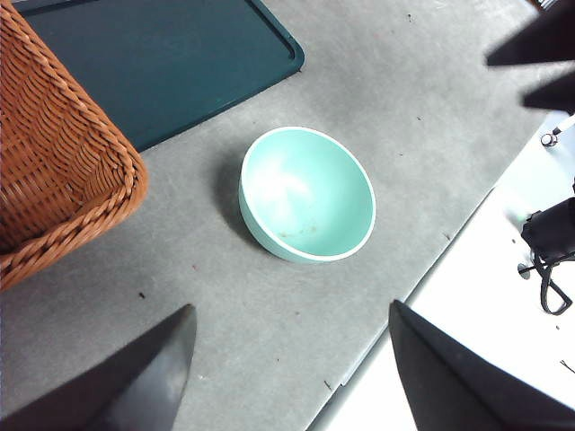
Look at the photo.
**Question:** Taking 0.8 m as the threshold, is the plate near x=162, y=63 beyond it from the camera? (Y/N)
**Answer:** N

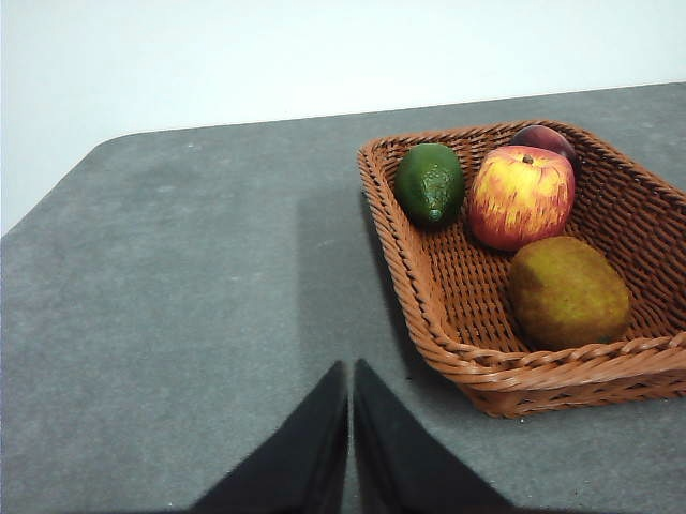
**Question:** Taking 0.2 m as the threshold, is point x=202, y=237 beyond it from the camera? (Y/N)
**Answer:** Y

